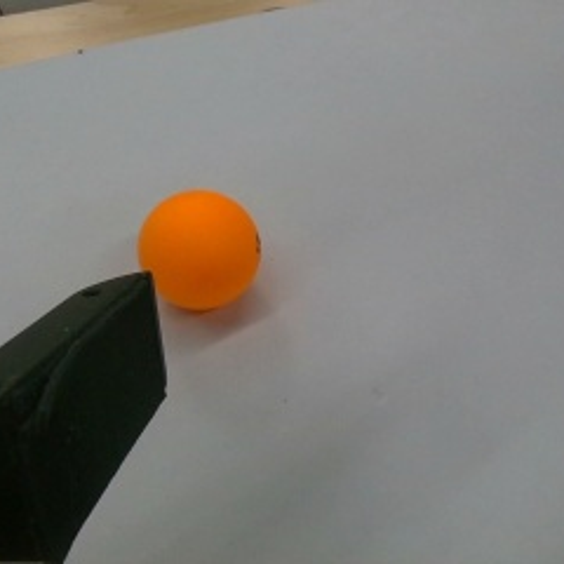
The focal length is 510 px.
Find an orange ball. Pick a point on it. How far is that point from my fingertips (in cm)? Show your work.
Where the fingertips would meet: pixel (405, 291), depth ~ 11.2 cm
Orange ball: pixel (198, 250), depth ~ 16.1 cm
Forward = object depth - fingertip depth = 16.1 - 11.2 = 4.9 cm
Right of the fingertips ~ -6.1 cm
Down from the fingertips ~ -1.2 cm
Straight-line distance = sqrt(forward**2 + right**2 + down**2) = sqrt(4.9**2 + (-6.1)**2 + (-1.2)**2) = 7.9 cm
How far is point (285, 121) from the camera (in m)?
0.26
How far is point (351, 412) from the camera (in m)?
0.17
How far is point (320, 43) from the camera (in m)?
0.32
